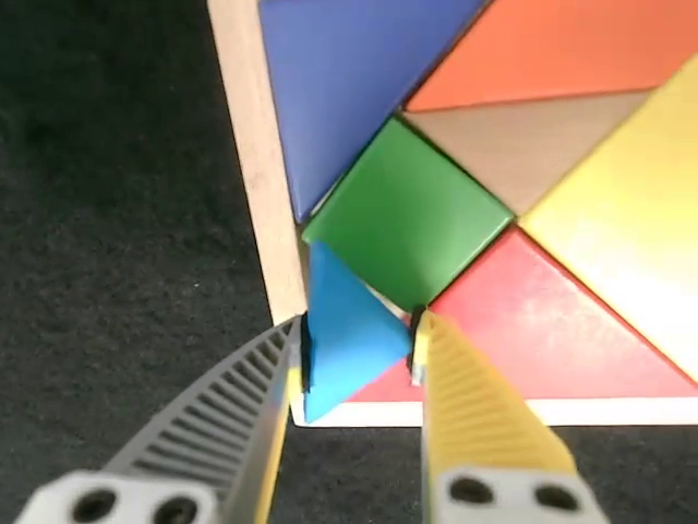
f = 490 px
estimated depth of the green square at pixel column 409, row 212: 11.4 cm
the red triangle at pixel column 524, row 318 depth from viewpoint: 12.3 cm
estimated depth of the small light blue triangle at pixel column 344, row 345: 11.5 cm
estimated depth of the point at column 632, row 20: 9.4 cm
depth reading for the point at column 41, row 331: 15.4 cm
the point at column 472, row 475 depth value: 7.5 cm
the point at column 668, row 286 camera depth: 11.4 cm
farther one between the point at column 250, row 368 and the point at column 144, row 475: the point at column 250, row 368
